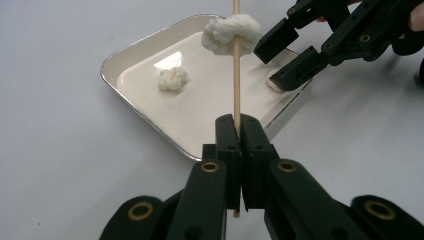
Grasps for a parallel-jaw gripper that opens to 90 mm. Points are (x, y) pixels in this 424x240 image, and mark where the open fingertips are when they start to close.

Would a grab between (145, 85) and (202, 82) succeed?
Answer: Yes

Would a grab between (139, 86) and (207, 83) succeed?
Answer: Yes

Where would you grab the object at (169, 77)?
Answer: [[146, 88], [200, 82]]

